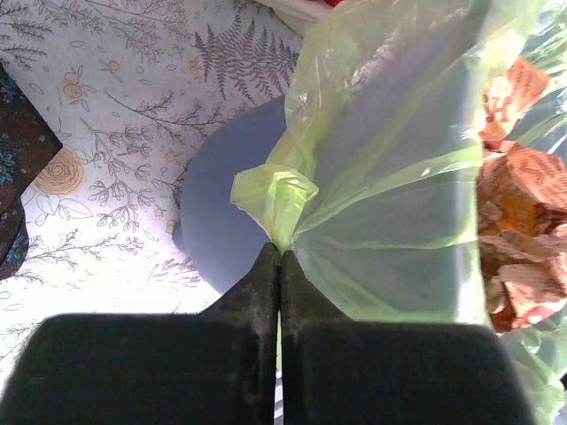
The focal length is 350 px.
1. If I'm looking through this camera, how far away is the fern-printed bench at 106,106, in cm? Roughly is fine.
29cm
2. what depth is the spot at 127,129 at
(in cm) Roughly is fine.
31cm
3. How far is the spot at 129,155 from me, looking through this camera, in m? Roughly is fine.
0.31m
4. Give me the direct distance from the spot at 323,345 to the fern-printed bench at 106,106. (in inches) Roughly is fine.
13in
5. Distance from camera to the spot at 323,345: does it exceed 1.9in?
nope
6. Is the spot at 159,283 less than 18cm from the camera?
nope
